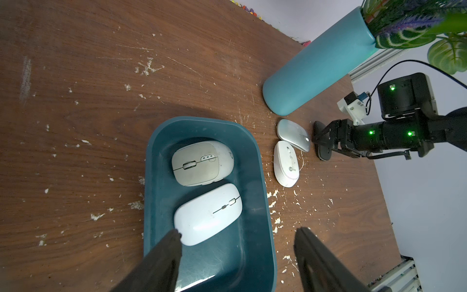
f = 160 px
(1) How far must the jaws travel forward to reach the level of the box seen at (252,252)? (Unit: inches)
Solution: 3.8 in
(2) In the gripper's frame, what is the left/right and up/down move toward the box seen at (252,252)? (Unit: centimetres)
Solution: right by 2.7 cm and down by 17.1 cm
